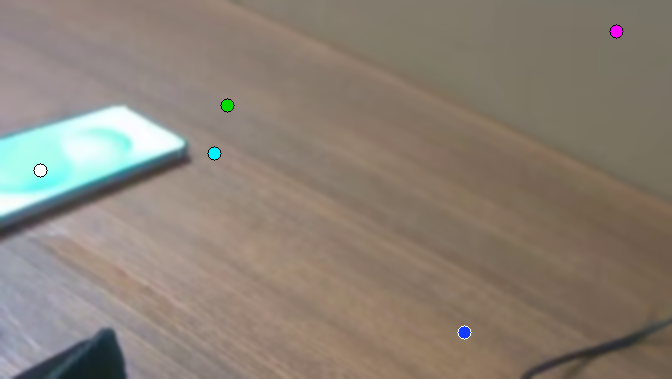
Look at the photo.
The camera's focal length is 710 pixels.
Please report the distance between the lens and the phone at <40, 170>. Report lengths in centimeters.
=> 43.2
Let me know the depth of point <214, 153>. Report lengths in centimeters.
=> 49.9
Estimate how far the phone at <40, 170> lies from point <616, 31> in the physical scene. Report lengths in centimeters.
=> 43.7
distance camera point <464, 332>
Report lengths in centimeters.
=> 39.5
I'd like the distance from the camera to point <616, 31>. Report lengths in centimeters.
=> 56.0
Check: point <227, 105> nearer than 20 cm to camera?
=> Nope.
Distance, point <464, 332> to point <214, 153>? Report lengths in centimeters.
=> 21.2
